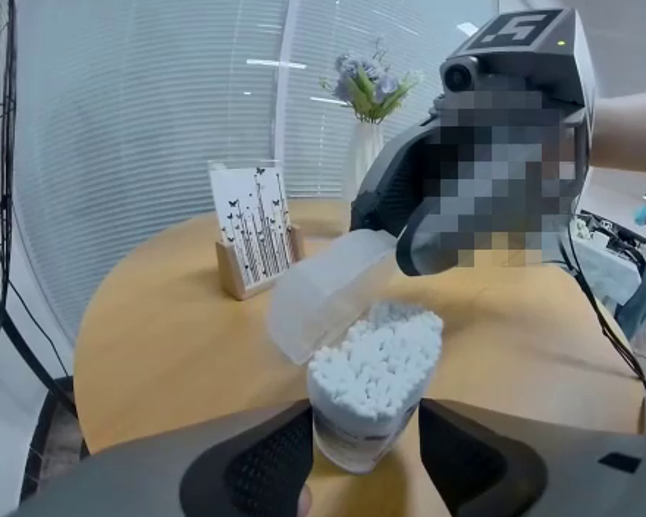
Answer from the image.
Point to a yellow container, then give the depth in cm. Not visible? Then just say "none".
none

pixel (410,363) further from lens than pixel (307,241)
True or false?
false

